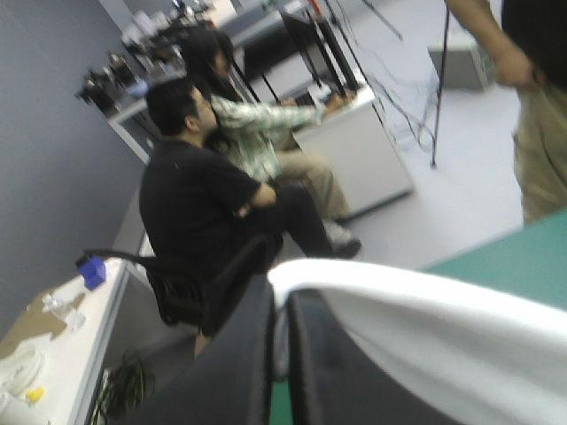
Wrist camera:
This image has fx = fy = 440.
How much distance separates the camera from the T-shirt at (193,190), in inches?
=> Depth: 63.1 inches.
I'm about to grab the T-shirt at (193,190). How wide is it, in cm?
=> Probably around 39.1 centimeters.
